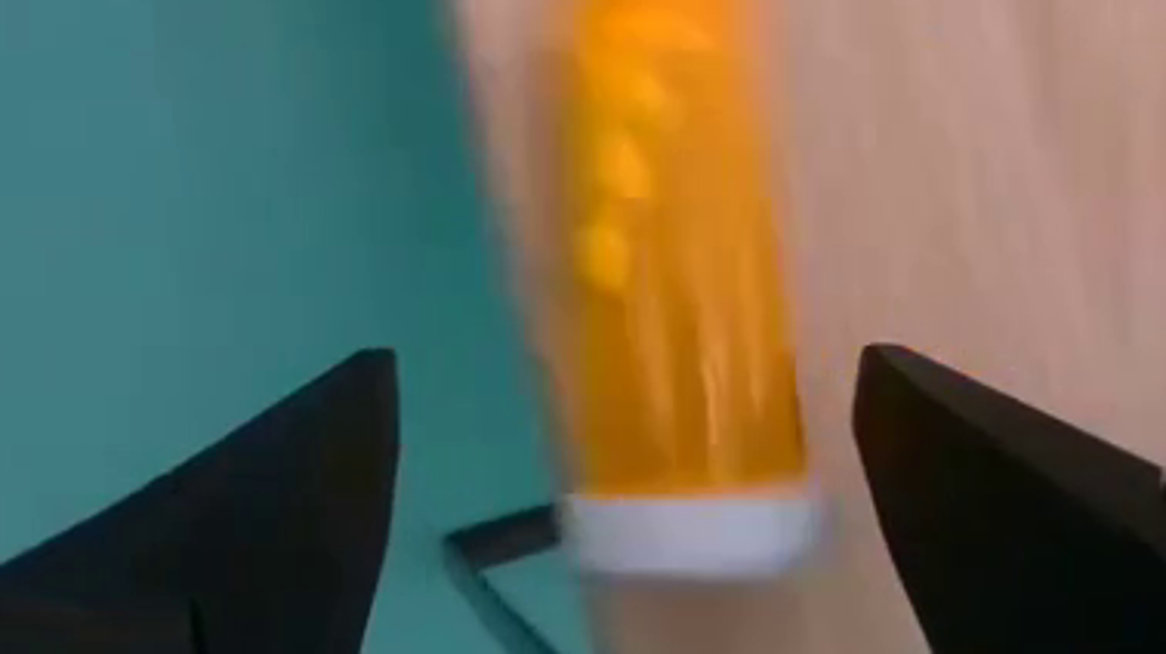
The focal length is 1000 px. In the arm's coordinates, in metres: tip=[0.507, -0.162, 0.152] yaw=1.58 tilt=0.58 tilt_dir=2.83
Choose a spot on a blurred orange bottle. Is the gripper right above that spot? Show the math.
Blurred orange bottle: at (680, 257)
Where the gripper would land: (625, 382)
Gap right in the image: about 0.004 m
Gap up in the image: about 0.014 m
Image right, in the arm's axes = (cos(yaw), sin(yaw)) = (cos(1.58), sin(1.58)) = (-0.009, 1.000)
Image up, in the arm's axes = (-sin(yaw), cos(yaw)) = (-1.000, -0.009)
Move = gap right * image right + gap up * image up = 0.004 * (-0.009, 1.000) + 0.014 * (-1.000, -0.009) = (-0.014, 0.004) m
Target = tip + move = (0.507, -0.162) + (-0.014, 0.004) = (0.493, -0.158) m
Length of the move = sqrt((-0.014)^2 + 0.004^2) = 0.015 m
Lined up (within 0.02 m)? 0.015 < 0.02, so yes
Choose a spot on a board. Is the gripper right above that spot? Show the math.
Board: at (1081, 211)
Where the gripper would land: (625, 382)
Gap right in the image: about 0.068 m
Gap up in the image: about 0.024 m
Image right, in the arm's axes = (cos(yaw), sin(yaw)) = (cos(1.58), sin(1.58)) = (-0.009, 1.000)
Image up, in the arm's axes = (-sin(yaw), cos(yaw)) = (-1.000, -0.009)
Move = gap right * image right + gap up * image up = 0.068 * (-0.009, 1.000) + 0.024 * (-1.000, -0.009) = (-0.025, 0.068) m
Target = tip + move = (0.507, -0.162) + (-0.025, 0.068) = (0.482, -0.094) m
Length of the move = sqrt((-0.025)^2 + 0.068^2) = 0.072 m
Lined up (within 0.02 m)? 0.072 >= 0.02, so no
